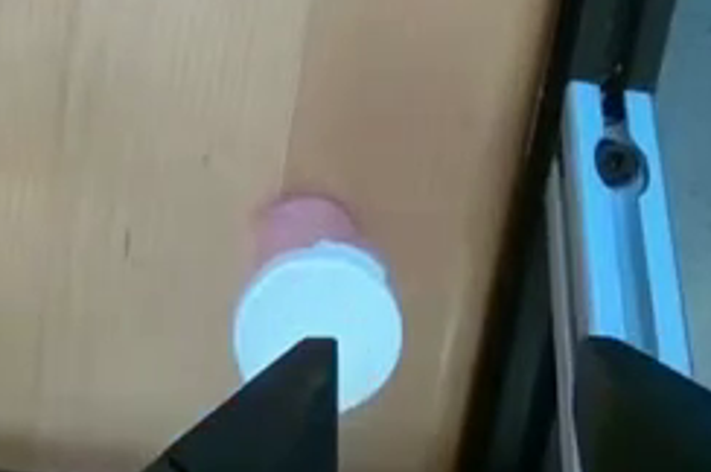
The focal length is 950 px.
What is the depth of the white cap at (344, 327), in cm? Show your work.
Real span ≈ 2.6 cm
Edge pixels: (244, 296), (399, 344)
Span in pixels = √((399 - 244)² + (344 - 296)²) = 162 px
Depth = focal length · real span / span in pixels = 950 · 2.6 / 162 = 15.2 cm
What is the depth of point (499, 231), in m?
0.215
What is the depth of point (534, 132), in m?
0.210
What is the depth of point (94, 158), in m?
0.201
